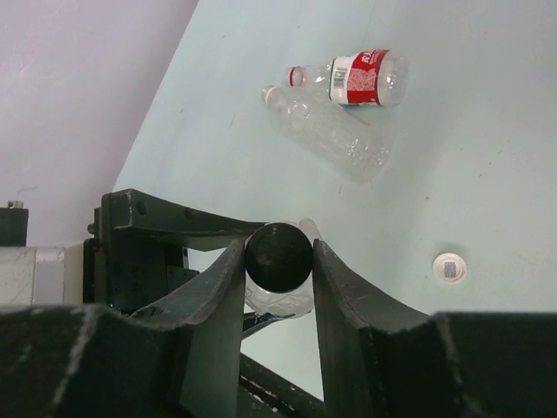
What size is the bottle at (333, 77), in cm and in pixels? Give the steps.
Real size ≈ 16.1 cm
Edges: (287, 77), (406, 77)
Apparent size = 406 - 287 = 119 px
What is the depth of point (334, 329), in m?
0.089
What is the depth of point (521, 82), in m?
0.365
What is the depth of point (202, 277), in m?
0.101
